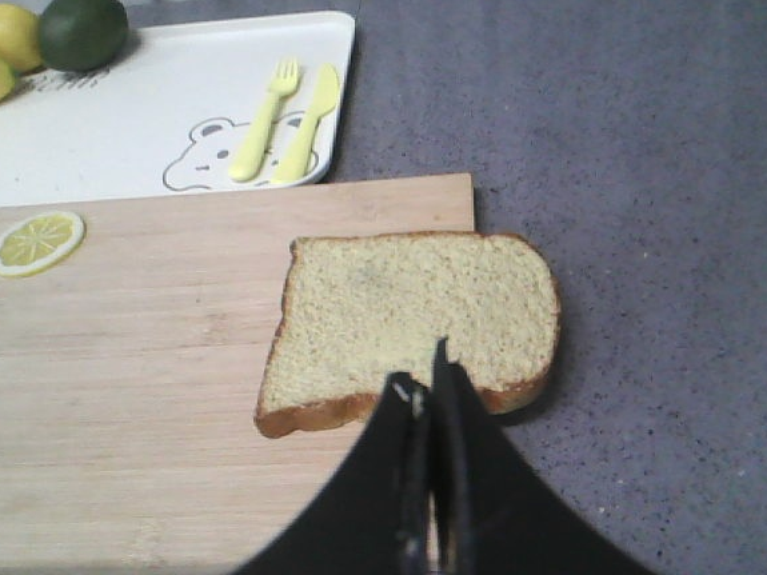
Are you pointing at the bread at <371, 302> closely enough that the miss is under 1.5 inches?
Nope.

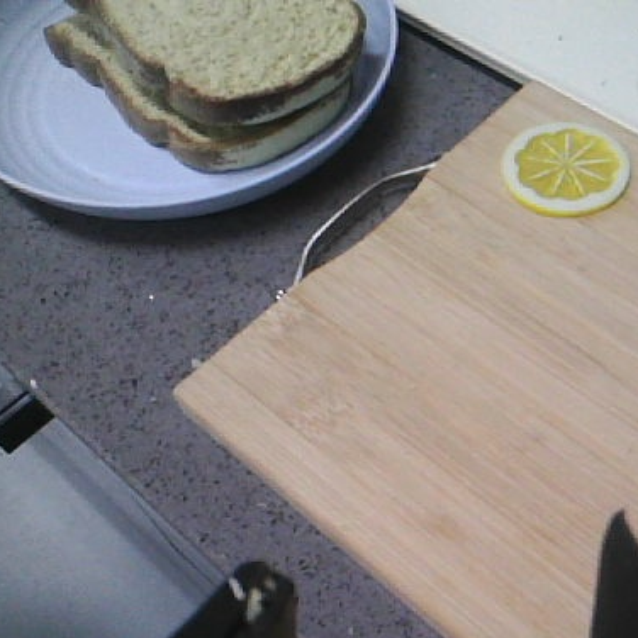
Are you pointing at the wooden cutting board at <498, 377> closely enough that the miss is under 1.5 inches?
Nope.

